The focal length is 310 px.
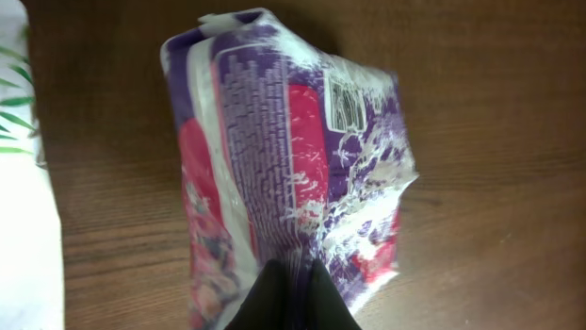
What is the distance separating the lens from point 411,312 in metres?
0.30

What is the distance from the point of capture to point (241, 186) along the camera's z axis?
0.304 ft

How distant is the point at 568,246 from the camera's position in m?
0.39

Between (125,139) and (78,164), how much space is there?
0.089 feet

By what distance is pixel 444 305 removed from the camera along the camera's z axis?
0.32 m

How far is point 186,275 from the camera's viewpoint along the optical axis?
20.0 cm

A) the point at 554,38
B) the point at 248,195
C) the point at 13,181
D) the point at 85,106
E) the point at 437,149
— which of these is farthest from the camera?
the point at 554,38

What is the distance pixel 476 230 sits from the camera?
30.7 centimetres

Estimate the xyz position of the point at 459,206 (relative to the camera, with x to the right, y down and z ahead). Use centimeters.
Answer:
(15.6, 3.9, 28.8)

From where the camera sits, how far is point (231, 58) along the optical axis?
9.0 cm

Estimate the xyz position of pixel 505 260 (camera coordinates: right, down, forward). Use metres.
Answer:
(0.236, 0.106, 0.339)

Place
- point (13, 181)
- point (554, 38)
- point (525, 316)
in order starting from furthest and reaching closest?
point (525, 316), point (554, 38), point (13, 181)

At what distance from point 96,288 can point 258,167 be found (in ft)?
0.52

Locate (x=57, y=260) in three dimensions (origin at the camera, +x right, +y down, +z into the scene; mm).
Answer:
(-124, 51, 159)

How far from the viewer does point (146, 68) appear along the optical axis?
0.538ft

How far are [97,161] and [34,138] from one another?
3.3 cm

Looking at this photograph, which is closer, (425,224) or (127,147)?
(127,147)

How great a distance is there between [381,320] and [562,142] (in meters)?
0.27

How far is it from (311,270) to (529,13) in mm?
314

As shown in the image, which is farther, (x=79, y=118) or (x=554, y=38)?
(x=554, y=38)

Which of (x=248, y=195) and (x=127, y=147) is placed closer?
(x=248, y=195)

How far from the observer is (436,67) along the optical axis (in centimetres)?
23.9

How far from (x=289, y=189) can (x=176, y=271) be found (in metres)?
0.14
